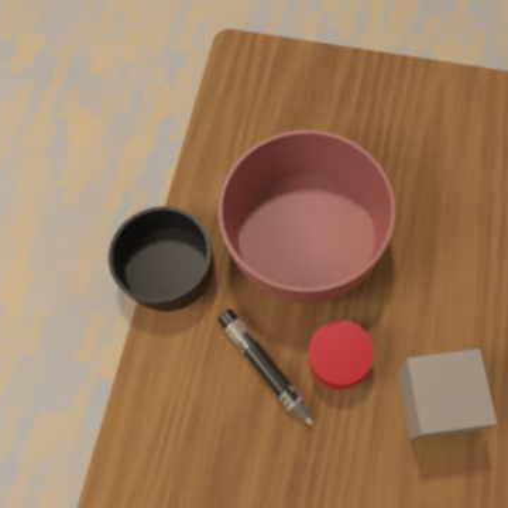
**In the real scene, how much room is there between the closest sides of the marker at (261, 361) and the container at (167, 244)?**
20 millimeters

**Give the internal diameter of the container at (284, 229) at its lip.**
103 millimeters

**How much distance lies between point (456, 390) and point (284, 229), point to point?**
154 millimeters

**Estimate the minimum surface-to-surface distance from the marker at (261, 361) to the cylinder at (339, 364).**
14 millimeters

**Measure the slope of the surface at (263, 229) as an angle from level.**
0 deg

